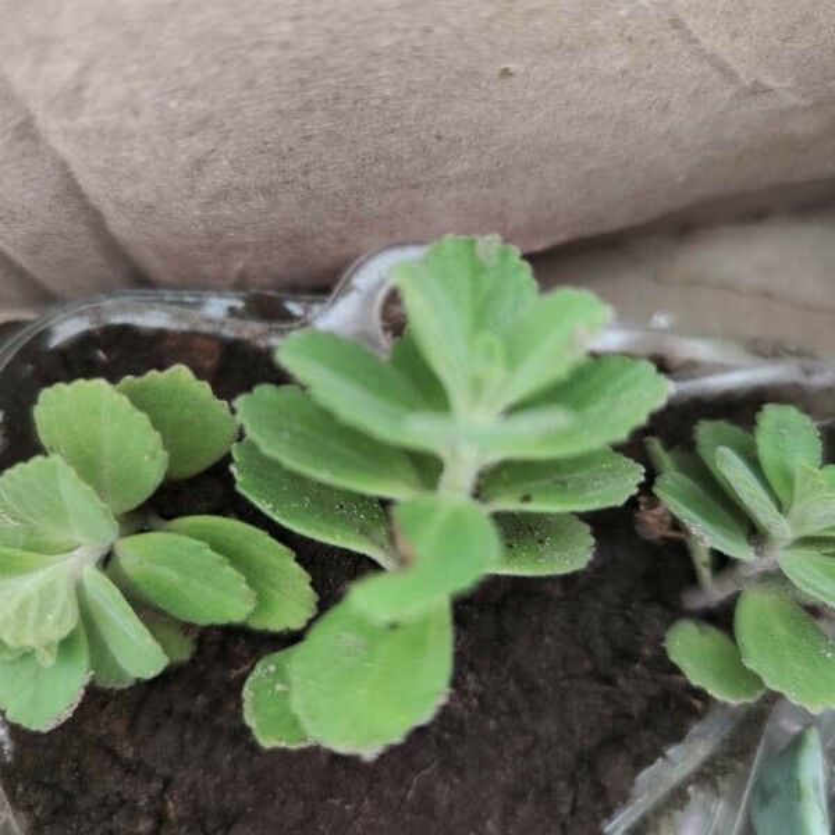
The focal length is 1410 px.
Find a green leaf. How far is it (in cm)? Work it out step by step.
Pixel: (324, 444)
Opposite edges: (238, 401), (418, 491)
Apparent size = sqrt((418 - 238)**2 + (491 - 401)**2) = 201 px
True size ~ 4.1 cm
Distance = focal length * true size / apparent size = 1410 * 4.1 / 201 = 28.8 cm
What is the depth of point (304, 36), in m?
0.35
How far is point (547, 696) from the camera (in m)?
0.36
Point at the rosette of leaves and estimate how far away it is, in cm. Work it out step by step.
Pixel: (430, 480)
Opposite edges: (280, 743), (539, 292)
Apparent size = sqrt((539 - 280)**2 + (743 - 292)**2) = 520 px
True size ~ 10.3 cm
Distance = focal length * true size / apparent size = 1410 * 10.3 / 520 = 27.9 cm
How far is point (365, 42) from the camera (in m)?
0.35
